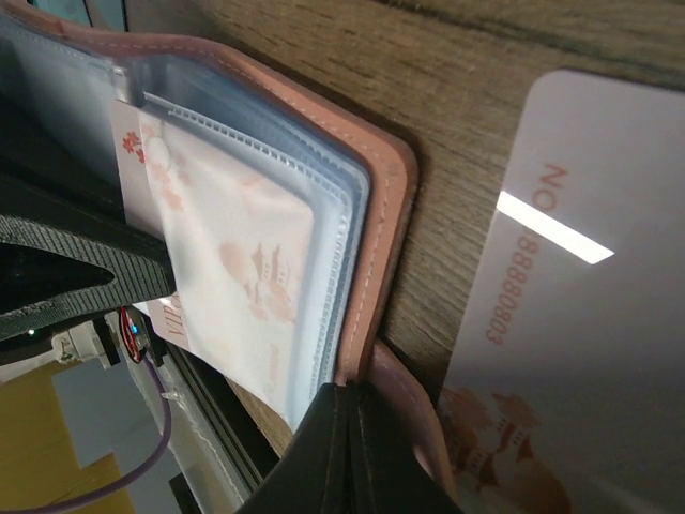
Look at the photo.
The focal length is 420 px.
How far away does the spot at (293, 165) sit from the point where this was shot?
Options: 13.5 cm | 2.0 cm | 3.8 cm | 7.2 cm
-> 7.2 cm
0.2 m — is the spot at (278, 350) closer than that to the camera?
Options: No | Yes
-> Yes
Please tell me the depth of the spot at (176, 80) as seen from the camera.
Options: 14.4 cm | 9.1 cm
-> 9.1 cm
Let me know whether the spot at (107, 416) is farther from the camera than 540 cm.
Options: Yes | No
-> No
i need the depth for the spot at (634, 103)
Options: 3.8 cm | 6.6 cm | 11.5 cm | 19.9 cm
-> 3.8 cm
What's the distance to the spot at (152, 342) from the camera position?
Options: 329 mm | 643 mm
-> 329 mm
